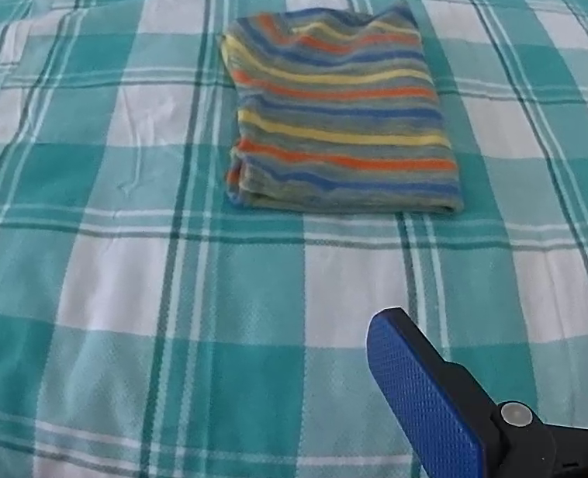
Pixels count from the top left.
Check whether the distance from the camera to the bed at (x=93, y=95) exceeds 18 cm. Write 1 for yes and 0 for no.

1

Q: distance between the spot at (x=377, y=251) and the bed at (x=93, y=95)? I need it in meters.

0.298 m

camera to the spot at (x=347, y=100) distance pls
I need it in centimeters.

41.4 cm

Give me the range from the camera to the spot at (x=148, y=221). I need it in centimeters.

35.3 cm

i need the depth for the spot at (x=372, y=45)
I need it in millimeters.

450 mm

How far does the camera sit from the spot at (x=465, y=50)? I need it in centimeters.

49.4 cm

